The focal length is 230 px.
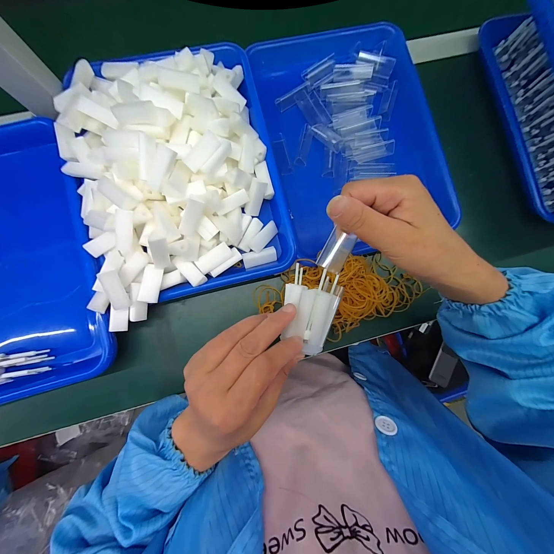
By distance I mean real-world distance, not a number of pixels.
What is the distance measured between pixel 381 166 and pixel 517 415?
0.333 meters

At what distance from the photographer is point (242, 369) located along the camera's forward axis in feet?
0.547

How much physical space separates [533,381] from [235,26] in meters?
1.471

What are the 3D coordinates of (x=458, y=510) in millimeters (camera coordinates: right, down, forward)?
(130, 166, 167)

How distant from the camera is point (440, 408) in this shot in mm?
295

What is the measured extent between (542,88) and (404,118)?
19.7cm

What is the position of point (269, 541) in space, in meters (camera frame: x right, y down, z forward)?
(-0.005, 0.186, 0.165)

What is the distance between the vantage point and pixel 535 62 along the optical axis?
34.4 centimetres

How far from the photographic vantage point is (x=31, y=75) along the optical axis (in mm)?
268

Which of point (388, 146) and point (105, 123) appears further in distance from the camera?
point (388, 146)

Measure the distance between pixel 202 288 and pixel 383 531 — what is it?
0.270m

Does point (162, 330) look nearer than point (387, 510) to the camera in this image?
No

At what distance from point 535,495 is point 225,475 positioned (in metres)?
0.246

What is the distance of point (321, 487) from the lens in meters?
0.190

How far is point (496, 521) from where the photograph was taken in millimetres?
166

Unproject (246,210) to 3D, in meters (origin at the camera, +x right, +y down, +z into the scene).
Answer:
(-0.041, -0.089, 0.314)

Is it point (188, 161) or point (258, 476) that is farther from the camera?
point (188, 161)

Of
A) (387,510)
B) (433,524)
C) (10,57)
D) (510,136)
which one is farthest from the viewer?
(510,136)

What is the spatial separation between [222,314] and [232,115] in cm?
24.8

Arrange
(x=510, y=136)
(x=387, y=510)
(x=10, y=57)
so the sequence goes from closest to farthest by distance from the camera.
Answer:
(x=387, y=510)
(x=10, y=57)
(x=510, y=136)

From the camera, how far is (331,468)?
20.5 centimetres

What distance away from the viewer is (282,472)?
7.92 inches

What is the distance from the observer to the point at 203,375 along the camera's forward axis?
175 millimetres
